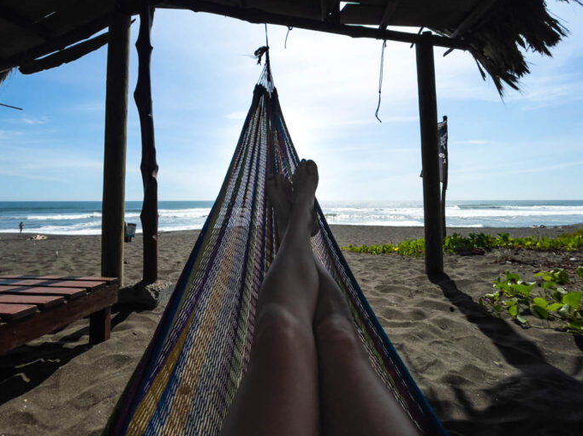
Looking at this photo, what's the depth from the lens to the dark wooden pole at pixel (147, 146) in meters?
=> Maybe 3.3 m.
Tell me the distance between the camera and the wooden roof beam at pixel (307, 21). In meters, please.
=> The depth is 3.6 m.
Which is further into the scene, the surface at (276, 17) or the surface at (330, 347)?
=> It would be the surface at (276, 17).
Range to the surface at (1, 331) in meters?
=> 2.0 m.
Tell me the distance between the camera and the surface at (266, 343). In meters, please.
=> 1.5 m or so.
